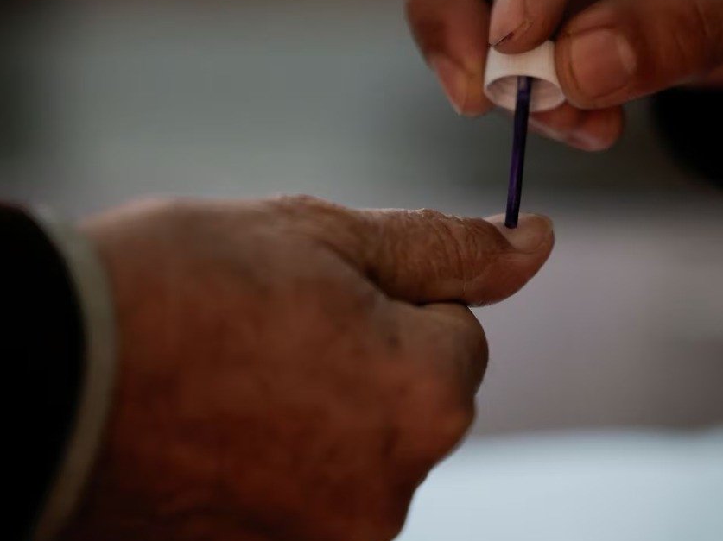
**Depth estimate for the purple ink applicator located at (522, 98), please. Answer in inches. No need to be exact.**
14 in.

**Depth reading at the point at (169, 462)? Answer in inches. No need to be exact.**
10 in.

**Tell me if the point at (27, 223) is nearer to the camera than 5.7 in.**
No.

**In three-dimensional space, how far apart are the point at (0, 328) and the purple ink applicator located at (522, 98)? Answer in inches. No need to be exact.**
6 in.

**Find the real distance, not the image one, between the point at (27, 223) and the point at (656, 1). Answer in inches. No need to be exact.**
7 in.

